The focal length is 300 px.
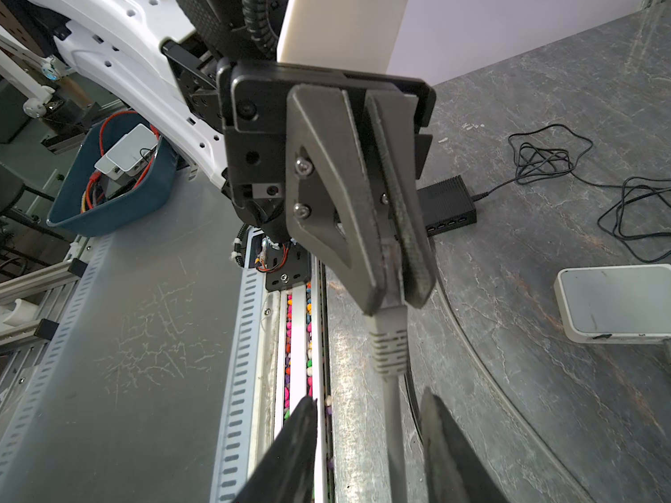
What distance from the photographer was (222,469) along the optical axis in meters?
0.363

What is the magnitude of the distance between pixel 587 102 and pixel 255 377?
626mm

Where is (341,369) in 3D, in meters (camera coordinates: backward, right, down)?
(-0.366, 0.010, 0.132)

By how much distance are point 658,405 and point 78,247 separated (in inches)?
38.82

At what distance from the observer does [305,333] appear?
1.356 ft

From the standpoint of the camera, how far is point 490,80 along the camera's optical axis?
53.8 cm

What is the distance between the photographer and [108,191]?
75.1 centimetres

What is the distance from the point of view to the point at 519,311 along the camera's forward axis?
32.0 centimetres

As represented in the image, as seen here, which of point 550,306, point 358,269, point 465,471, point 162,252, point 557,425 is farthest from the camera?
point 162,252

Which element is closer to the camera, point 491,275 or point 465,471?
point 465,471

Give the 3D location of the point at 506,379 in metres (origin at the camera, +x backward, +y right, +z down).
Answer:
(-0.293, 0.176, 0.123)

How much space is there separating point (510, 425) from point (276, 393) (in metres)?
0.263

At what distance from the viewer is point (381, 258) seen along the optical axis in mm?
92

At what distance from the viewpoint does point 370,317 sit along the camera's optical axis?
10.1 cm

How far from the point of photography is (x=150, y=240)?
65.6 centimetres

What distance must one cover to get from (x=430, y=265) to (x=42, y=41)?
43.0 centimetres

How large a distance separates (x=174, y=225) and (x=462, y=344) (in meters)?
0.587

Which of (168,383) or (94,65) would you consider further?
(168,383)

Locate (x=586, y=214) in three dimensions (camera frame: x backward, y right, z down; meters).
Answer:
(-0.343, 0.316, -0.043)

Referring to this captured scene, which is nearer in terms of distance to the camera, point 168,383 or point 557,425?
point 557,425

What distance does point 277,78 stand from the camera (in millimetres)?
112

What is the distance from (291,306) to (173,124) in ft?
0.838

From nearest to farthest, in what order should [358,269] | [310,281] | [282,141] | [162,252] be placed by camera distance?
[358,269] < [282,141] < [310,281] < [162,252]
